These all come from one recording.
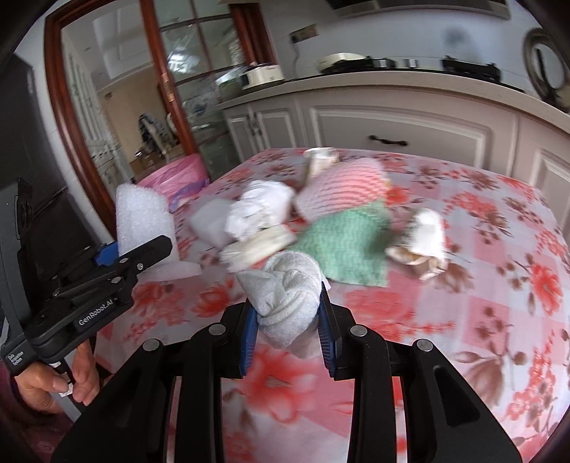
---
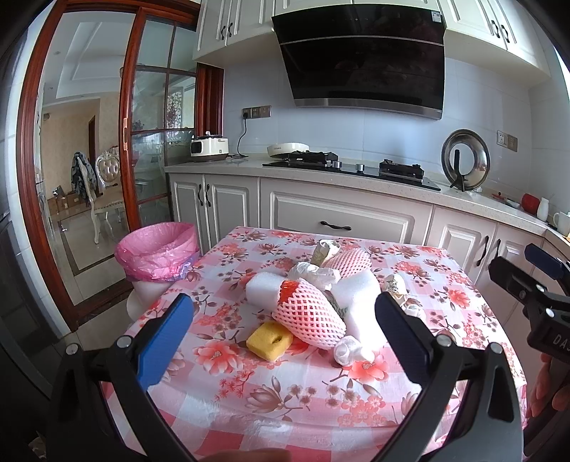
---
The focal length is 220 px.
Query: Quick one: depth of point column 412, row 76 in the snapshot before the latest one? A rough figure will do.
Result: 348 mm
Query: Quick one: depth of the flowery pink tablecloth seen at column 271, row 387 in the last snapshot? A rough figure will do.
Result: 260 mm
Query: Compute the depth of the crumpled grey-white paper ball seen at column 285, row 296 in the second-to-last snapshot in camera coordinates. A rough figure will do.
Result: 101 mm
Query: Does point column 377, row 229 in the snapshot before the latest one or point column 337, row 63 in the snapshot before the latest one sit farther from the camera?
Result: Point column 337, row 63 in the snapshot before the latest one
